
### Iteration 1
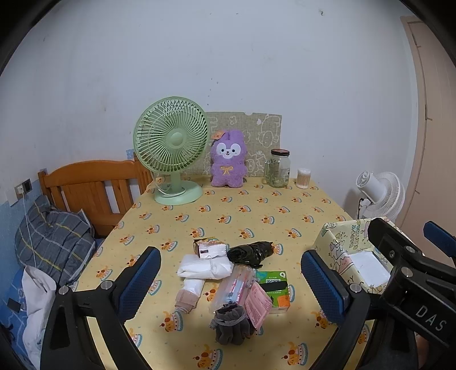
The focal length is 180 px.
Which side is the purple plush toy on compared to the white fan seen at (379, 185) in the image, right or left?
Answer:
Left.
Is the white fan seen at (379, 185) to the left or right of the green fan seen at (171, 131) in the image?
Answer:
Right.
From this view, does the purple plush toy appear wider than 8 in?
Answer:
No.

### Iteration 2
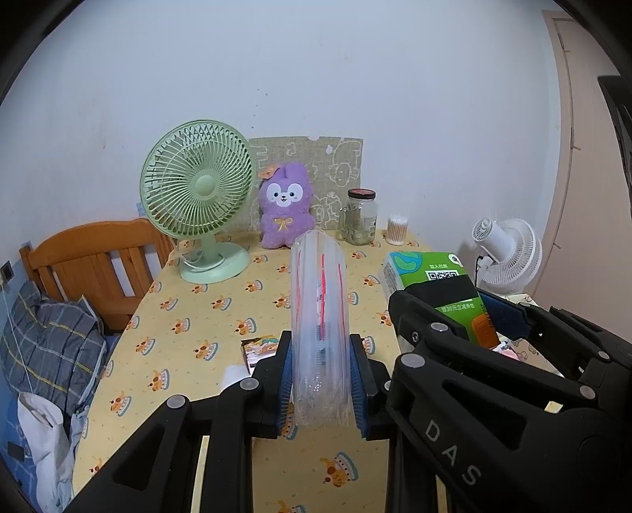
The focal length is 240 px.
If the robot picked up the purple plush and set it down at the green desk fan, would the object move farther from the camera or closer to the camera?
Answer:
Closer.
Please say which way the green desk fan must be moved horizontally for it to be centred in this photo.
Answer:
Right.
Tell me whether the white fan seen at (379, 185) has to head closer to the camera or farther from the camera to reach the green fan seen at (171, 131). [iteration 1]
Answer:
Closer.
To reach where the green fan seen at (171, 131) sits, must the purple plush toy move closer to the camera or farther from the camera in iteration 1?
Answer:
Closer.
